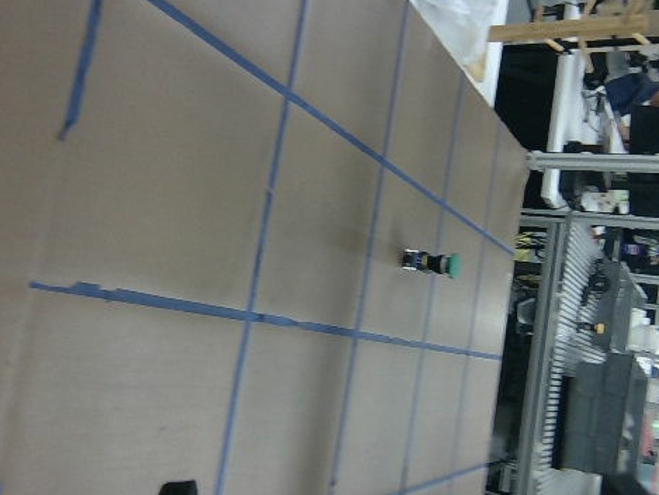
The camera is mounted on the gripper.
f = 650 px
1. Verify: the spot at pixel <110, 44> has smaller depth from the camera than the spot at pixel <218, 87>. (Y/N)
Y.
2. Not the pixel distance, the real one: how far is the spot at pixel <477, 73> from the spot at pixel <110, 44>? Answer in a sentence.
A straight line from the spot at pixel <477, 73> to the spot at pixel <110, 44> would be 0.729 metres long.
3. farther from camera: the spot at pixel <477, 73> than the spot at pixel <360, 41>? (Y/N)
Y.
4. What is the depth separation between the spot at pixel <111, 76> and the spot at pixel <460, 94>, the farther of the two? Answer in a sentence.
In this image, the spot at pixel <460, 94> is behind the spot at pixel <111, 76> by roughly 0.515 metres.
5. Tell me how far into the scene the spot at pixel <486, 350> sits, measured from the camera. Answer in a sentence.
The distance between the lens and the spot at pixel <486, 350> is 1.211 metres.
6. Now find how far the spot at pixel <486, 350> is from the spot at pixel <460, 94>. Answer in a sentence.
In the real scene, the spot at pixel <460, 94> and the spot at pixel <486, 350> are separated by 0.487 metres, point to point.
